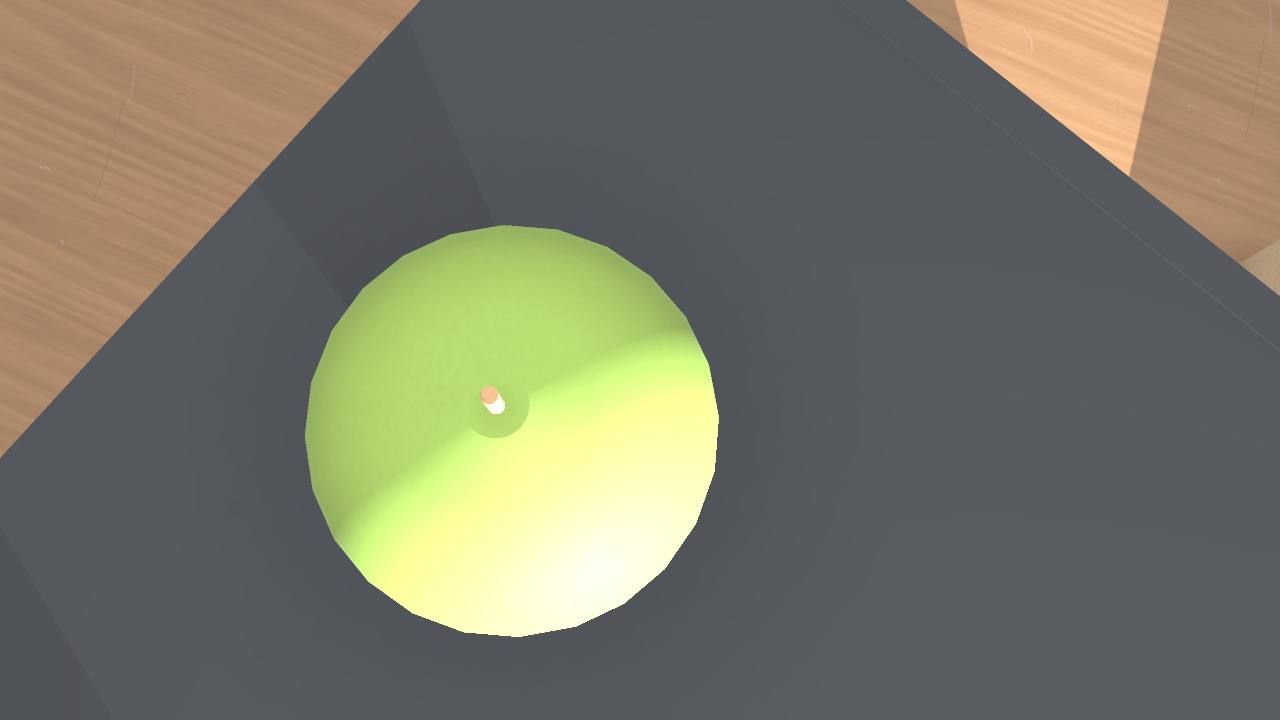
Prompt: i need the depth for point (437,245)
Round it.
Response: roughly 9 in

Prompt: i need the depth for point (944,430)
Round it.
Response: roughly 11 in

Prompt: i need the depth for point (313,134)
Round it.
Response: roughly 11 in

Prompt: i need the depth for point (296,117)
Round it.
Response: roughly 30 in

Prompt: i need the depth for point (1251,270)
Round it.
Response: roughly 28 in

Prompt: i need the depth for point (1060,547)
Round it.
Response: roughly 11 in

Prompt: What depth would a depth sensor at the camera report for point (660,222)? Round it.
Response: roughly 11 in

